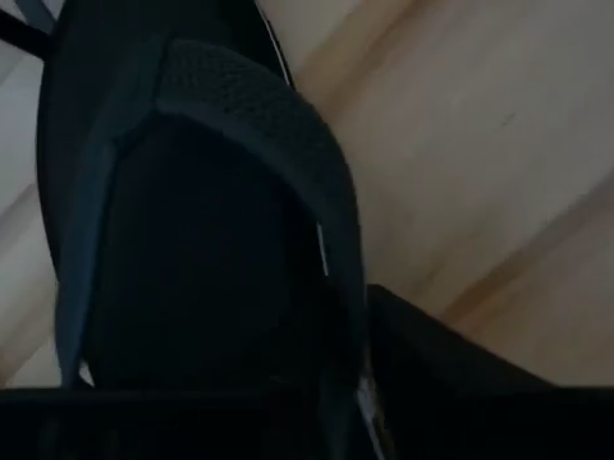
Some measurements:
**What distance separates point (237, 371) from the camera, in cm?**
6.2 cm

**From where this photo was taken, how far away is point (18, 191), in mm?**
188 mm

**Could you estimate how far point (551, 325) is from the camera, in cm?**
12.0 cm

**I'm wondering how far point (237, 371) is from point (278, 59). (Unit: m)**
0.116 m

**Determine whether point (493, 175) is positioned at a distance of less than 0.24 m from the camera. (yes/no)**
yes

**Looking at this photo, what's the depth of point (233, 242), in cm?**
14.3 cm

